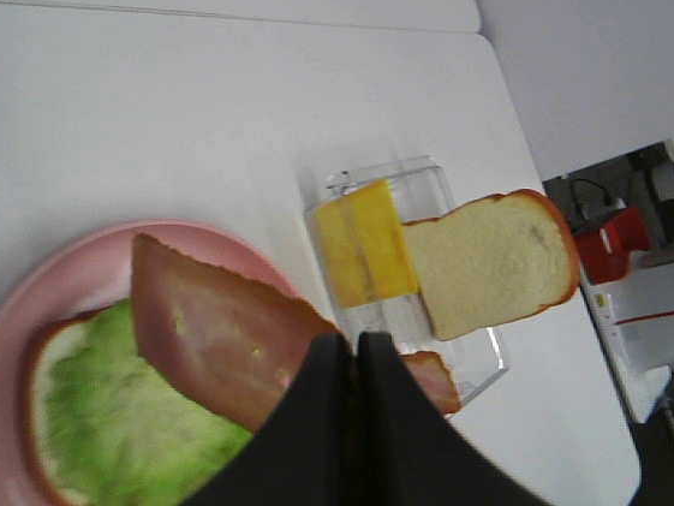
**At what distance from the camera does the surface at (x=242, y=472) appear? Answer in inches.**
About 2.9 inches from the camera.

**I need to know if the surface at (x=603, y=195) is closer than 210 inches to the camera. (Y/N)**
Y

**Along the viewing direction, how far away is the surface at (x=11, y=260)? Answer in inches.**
I'd estimate 12.2 inches.

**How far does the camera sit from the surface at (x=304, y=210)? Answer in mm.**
457 millimeters or so.

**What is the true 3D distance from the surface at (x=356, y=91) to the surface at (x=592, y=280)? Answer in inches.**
~73.9 inches

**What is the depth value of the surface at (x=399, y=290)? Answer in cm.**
It's about 39.9 centimeters away.

